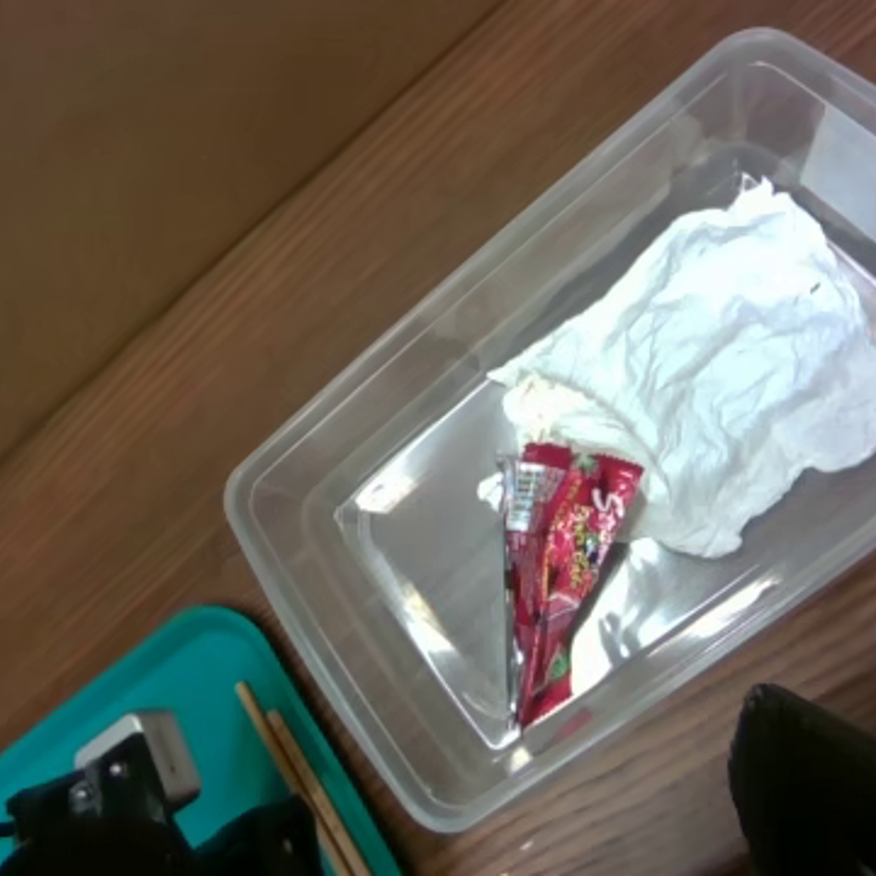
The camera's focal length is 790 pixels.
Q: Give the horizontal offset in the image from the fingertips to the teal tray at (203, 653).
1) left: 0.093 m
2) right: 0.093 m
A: 1
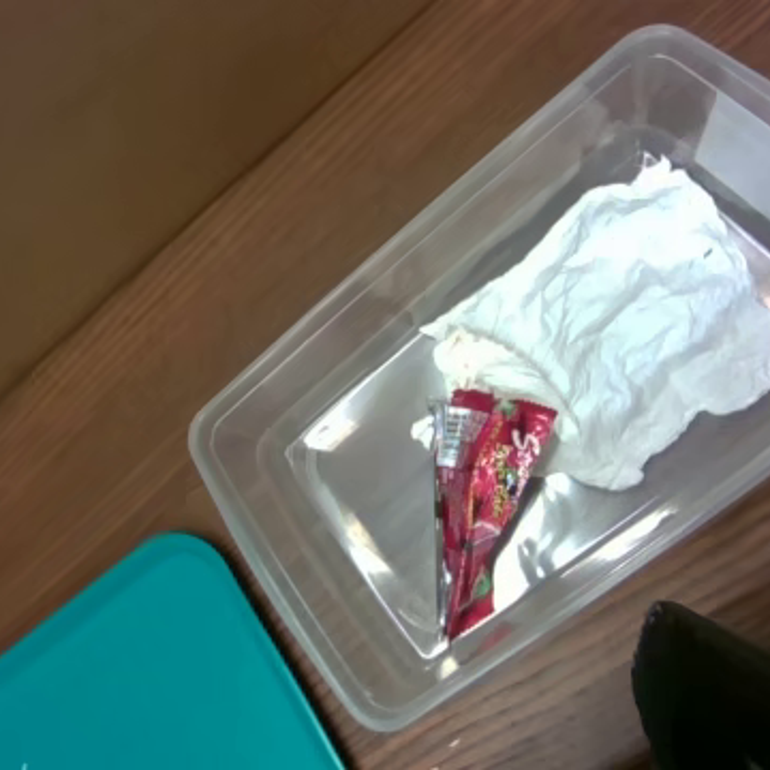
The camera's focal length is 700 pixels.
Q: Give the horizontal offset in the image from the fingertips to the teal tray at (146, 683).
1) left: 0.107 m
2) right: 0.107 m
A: 1
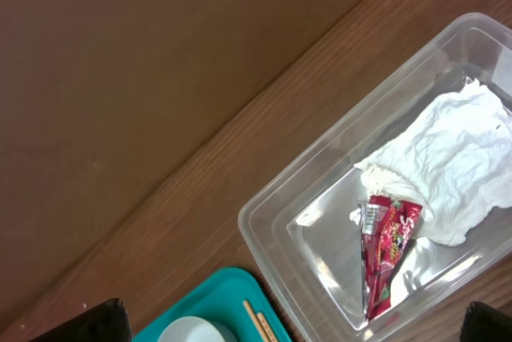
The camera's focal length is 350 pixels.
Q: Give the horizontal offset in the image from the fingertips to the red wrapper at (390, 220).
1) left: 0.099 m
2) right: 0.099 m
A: 2
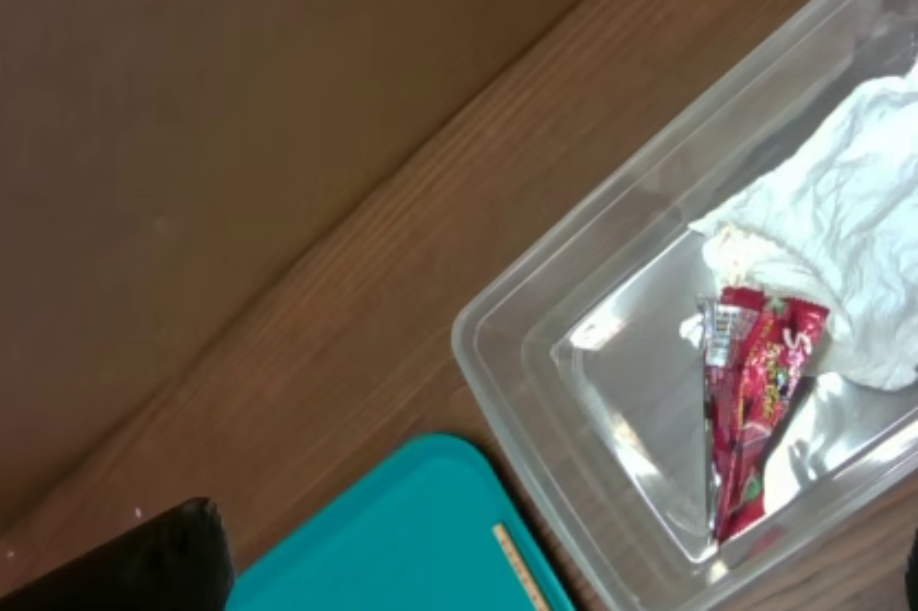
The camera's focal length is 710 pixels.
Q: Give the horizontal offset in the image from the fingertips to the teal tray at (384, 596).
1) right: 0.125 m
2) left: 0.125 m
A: 2
